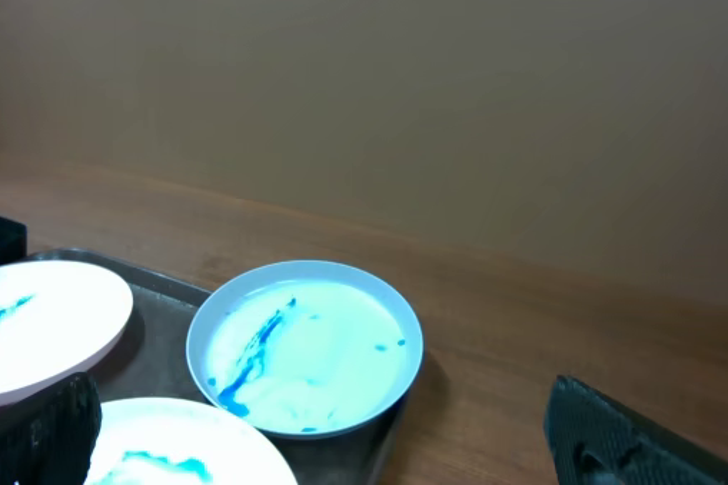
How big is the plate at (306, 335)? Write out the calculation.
Actual span ≈ 18.0 cm
Opposite edges: (186, 349), (422, 349)
Span in pixels = 422 − 186 = 236 px
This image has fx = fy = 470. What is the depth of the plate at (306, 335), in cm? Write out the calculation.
Depth = focal length × actual span / span in pixels = 470 × 18.0 / 236 = 35.8 cm
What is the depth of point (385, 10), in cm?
53.8
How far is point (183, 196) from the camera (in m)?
0.70
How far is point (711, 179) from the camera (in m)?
0.48
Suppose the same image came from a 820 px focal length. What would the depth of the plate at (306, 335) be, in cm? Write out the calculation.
Depth = focal length × actual span / span in pixels = 820 × 18.0 / 236 = 62.5 cm
